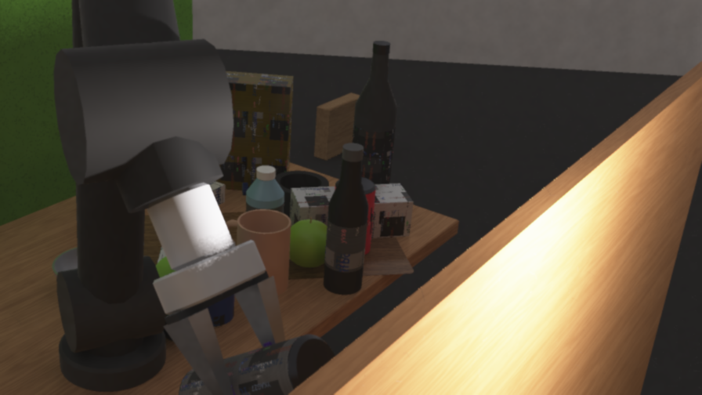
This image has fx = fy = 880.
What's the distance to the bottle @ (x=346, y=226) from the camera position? 4.2 ft
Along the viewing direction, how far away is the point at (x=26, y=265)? 4.4 ft
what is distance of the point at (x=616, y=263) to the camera 3.4 ft
